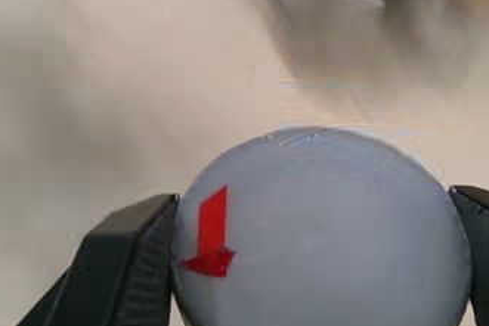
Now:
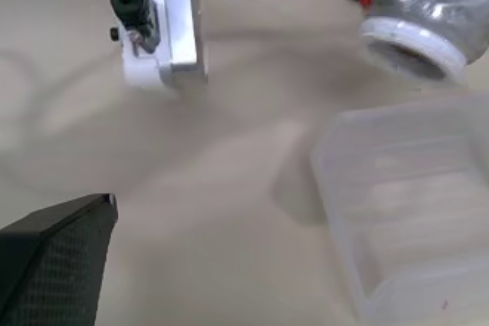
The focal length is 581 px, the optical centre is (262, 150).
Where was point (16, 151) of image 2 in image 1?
out of view
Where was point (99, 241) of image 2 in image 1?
on the gripper
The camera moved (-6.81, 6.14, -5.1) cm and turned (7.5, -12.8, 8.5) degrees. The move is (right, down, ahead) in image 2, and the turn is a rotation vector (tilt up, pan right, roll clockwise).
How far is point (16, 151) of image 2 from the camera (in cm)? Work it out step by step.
Match in image 1: out of view, so can't triangulate
Depth by eye ≈ 33.6 cm
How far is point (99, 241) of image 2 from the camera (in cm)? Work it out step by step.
Match in image 1: it moves with the camera, so can't triangulate
Depth by eye ≈ 9.5 cm
